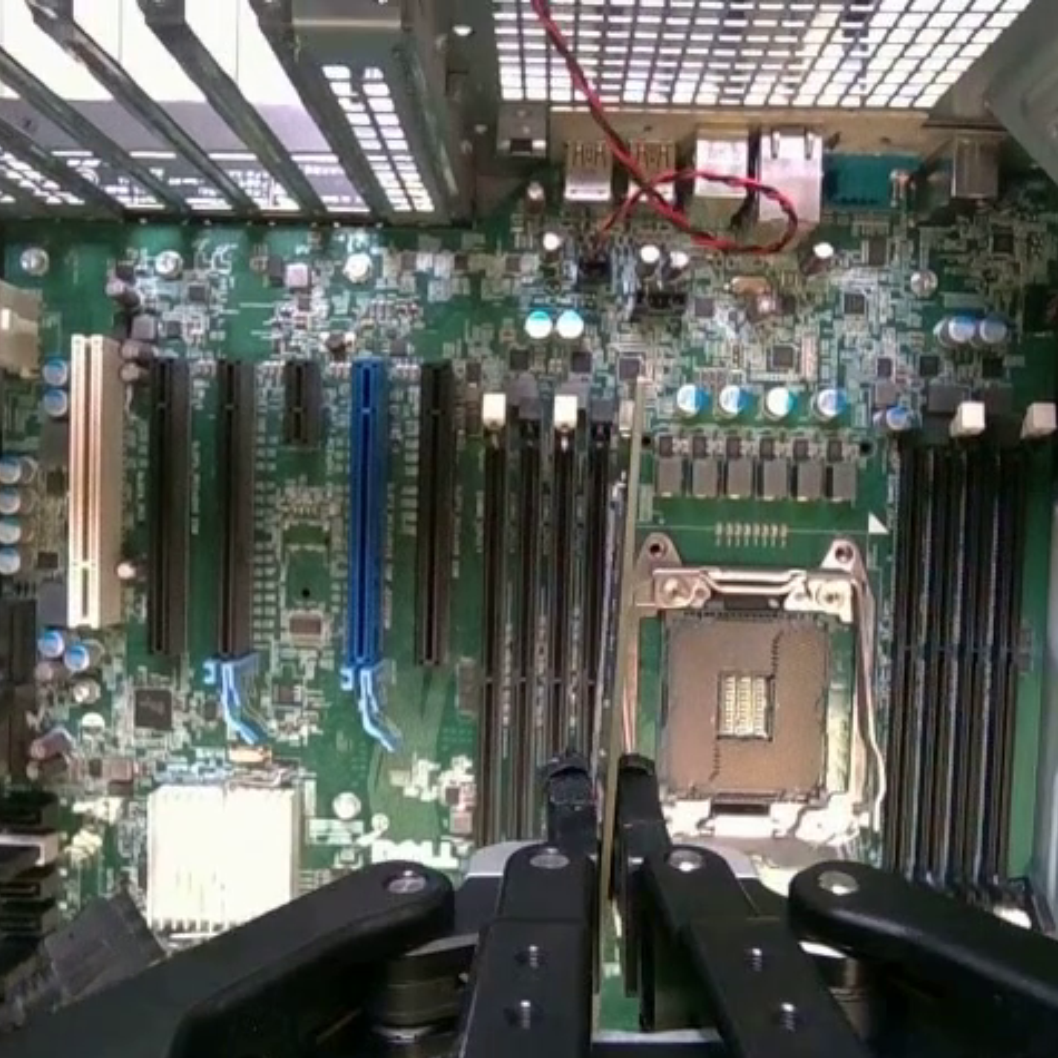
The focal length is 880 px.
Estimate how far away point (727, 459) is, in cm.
26.1
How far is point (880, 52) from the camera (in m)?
0.20
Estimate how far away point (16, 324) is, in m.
0.25
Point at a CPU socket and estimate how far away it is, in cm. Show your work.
Position in the image: (742, 702)
Edge pixels: (752, 568), (766, 840)
Size in the image = √((766 − 752)² + (840 − 568)²) = 272 px
Physical size ≈ 8.3 cm
Distance from the camera = focal length × physical size ÷ size in the image = 880 × 8.3 ÷ 272 = 26.9 cm
